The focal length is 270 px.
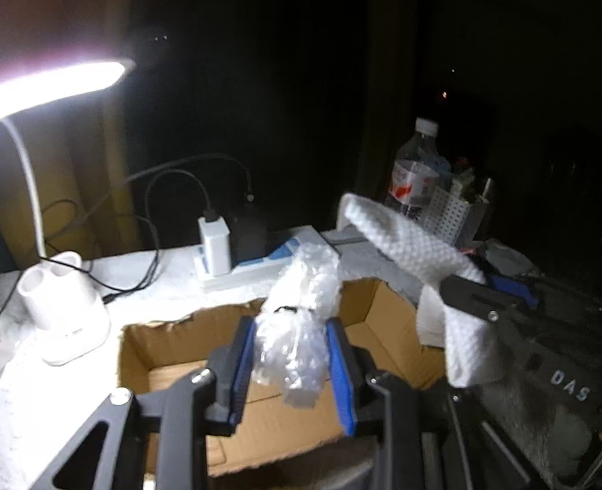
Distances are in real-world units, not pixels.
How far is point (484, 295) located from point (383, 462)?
0.107 m

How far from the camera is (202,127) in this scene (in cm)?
44.8

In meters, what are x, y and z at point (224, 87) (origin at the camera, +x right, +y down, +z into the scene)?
(-0.139, -0.296, 0.436)

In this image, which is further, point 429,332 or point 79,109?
point 79,109

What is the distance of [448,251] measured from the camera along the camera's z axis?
0.135 m

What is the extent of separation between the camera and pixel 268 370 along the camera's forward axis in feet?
0.355

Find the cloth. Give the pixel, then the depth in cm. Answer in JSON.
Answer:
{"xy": [406, 242], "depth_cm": 13.3}

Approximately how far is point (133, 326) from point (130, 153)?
1.091ft

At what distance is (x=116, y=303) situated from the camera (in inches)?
10.89

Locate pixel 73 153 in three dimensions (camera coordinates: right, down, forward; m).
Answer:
(-0.356, -0.151, 0.302)

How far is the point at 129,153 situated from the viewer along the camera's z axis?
0.378m

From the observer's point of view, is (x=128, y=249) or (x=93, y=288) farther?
(x=128, y=249)

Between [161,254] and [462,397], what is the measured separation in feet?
1.281

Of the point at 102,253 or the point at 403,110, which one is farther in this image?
the point at 403,110

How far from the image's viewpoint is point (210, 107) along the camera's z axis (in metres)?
0.438

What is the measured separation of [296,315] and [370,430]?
60mm

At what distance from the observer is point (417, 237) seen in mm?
135

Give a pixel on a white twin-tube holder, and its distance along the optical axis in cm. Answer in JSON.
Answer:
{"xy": [63, 313], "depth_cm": 21.3}

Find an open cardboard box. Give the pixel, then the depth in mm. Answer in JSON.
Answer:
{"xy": [184, 340], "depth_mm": 217}

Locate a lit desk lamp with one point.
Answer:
(23, 86)

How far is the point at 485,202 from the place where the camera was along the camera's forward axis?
0.417 meters
